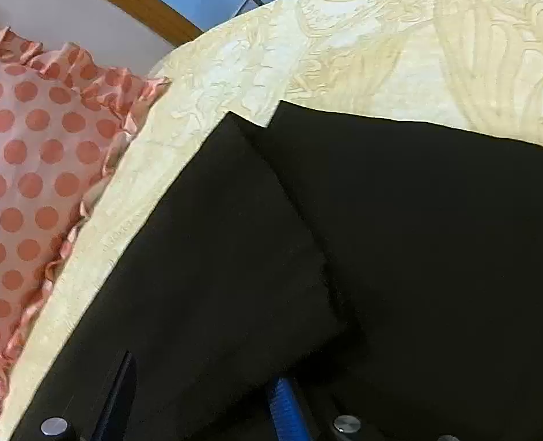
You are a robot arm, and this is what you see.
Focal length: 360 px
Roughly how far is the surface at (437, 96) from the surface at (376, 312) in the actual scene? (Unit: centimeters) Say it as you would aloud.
Ten centimetres
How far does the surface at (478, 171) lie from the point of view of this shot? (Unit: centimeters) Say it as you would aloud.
Eleven centimetres
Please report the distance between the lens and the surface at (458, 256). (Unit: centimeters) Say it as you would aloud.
Ten centimetres
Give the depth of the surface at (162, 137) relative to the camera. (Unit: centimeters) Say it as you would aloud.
Thirty-one centimetres
